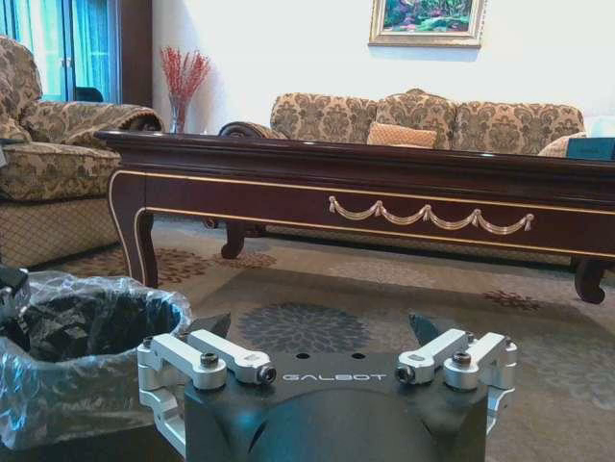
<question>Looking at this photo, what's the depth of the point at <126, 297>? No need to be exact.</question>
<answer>I'd say 55 cm.</answer>
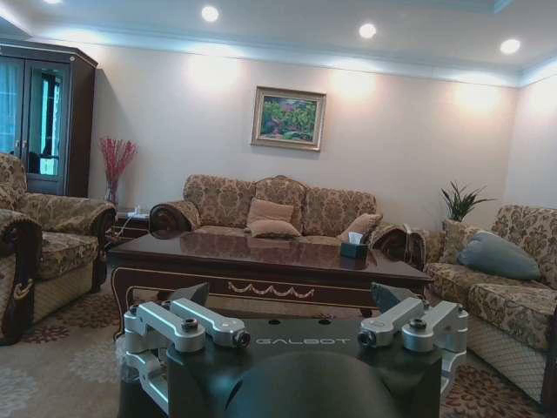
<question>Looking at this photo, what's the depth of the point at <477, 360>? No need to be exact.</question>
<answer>I'd say 201 cm.</answer>
